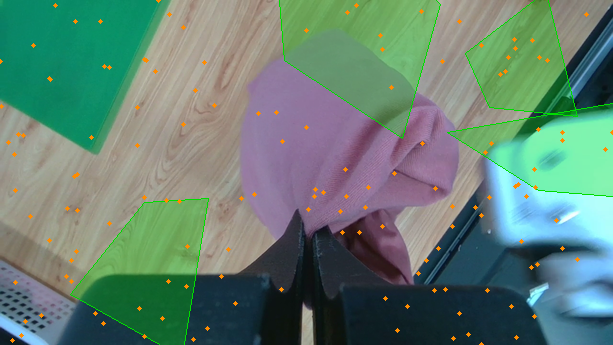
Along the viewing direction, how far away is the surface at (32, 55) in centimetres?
41.9

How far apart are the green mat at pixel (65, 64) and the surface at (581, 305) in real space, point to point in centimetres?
57.8

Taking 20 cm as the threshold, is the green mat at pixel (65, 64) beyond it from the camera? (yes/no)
Yes.

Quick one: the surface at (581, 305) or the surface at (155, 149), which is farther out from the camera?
surface at (155, 149)

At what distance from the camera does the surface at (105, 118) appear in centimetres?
42.6

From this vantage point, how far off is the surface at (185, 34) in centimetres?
40.4

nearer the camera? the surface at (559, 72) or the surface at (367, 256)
surface at (367, 256)

